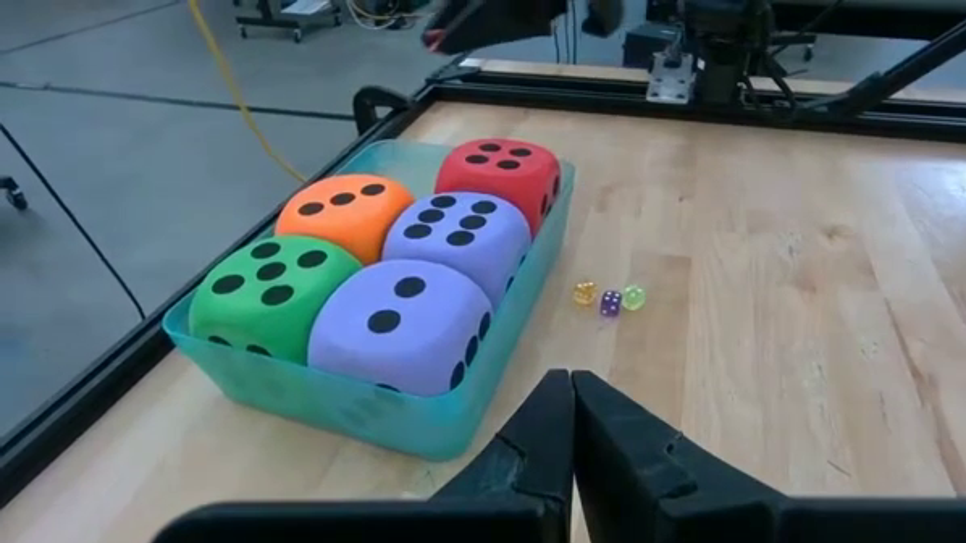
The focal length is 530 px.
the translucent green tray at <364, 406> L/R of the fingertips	Left
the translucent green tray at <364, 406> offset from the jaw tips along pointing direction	13 cm
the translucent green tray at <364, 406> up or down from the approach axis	Down
